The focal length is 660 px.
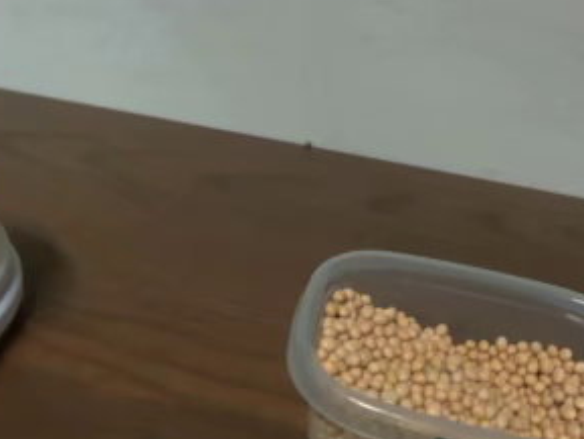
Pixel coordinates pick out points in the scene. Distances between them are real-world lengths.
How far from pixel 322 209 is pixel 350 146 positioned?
0.116 metres

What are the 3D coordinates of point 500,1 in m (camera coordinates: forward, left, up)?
(0.541, -0.171, 0.179)

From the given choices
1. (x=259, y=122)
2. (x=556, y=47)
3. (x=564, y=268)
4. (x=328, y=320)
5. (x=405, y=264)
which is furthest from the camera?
(x=259, y=122)

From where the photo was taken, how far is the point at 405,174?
60.3cm

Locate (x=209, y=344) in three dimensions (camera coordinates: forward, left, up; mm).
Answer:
(368, 46, -70)

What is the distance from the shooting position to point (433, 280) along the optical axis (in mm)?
329

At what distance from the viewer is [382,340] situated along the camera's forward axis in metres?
0.307

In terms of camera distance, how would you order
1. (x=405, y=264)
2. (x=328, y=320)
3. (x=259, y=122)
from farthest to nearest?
(x=259, y=122)
(x=405, y=264)
(x=328, y=320)

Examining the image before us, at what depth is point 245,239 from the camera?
470mm

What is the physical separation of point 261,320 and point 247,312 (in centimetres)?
1.1

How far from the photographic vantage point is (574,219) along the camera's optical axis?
570 mm

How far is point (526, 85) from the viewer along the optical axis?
0.569 m

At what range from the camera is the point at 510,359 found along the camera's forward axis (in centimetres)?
32.3

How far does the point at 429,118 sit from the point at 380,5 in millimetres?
109

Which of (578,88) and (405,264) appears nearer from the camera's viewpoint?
(405,264)

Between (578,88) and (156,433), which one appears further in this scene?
(578,88)

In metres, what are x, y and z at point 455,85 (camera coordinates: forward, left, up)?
(0.579, -0.144, 0.117)

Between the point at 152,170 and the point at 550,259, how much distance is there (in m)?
0.323

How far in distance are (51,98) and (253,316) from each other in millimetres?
372

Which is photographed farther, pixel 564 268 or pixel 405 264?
pixel 564 268

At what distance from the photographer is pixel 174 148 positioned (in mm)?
586

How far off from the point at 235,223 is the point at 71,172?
0.467 feet

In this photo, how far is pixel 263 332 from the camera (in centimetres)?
38.4
